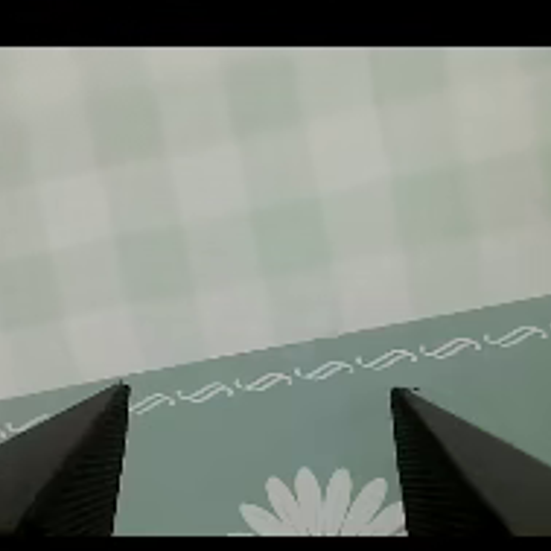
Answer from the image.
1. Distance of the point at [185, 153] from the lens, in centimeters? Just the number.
39.3
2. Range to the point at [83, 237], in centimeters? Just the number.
40.4
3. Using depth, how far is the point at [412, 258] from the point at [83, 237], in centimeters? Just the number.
18.7
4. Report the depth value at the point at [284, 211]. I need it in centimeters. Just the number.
39.0
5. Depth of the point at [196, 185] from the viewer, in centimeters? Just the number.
39.4
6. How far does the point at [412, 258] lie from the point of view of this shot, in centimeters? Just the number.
38.5
